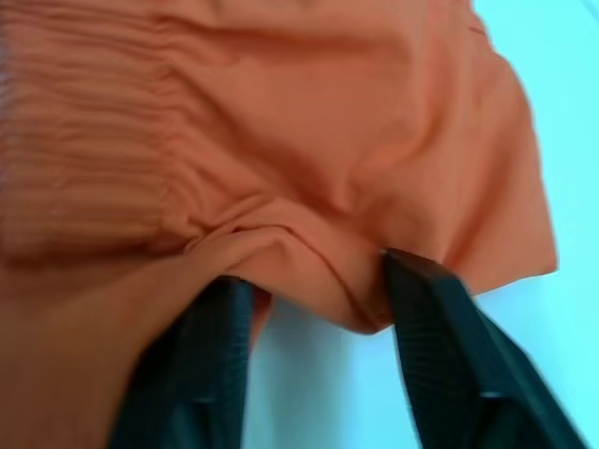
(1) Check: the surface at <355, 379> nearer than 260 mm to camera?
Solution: yes
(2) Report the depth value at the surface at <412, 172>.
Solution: 99 mm
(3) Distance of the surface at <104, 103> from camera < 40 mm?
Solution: no
